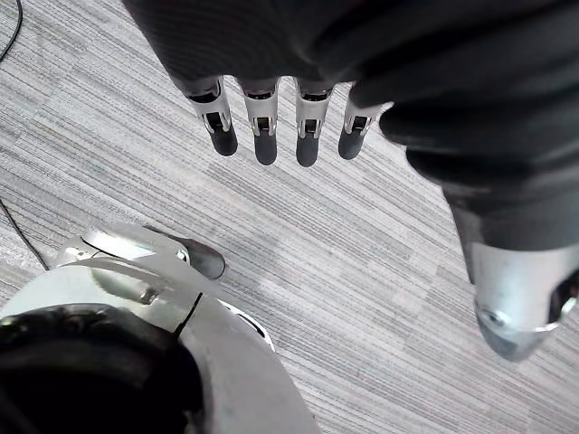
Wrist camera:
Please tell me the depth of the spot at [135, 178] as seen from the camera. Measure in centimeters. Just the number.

54.1

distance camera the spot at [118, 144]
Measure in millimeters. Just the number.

538

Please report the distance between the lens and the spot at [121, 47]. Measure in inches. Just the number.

21.7

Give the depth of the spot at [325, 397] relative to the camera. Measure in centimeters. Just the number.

60.0

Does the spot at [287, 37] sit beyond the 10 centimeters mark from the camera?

no

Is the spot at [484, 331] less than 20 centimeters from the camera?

yes

